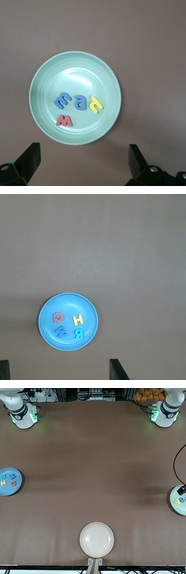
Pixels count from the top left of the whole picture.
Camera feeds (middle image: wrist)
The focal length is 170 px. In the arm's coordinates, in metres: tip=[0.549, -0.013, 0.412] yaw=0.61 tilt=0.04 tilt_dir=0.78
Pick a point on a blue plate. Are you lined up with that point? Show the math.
Blue plate: at (68, 303)
Going straight down, the gripper lands at: (61, 304)
Error right in the picture ≈ 0.022 m
Error up in the picture ≈ 0.003 m
Picture right, in the arm's axes = (cos(yaw), sin(yaw)) = (cos(0.61), sin(0.61)) = (0.820, 0.573)
Picture up, in the arm's axes = (-sin(yaw), cos(yaw)) = (-0.573, 0.820)
Move = error right × picture right + error up × picture up = 0.022 × (0.820, 0.573) + 0.003 × (-0.573, 0.820) = (0.016, 0.015) m
Goal = tip + move = (0.549, -0.013) + (0.016, 0.015) = (0.565, 0.002) m
Distance to move = √(0.016² + 0.015²) = 0.022 m
Lined up (within 0.02 m)? 0.022 ≥ 0.02, so no
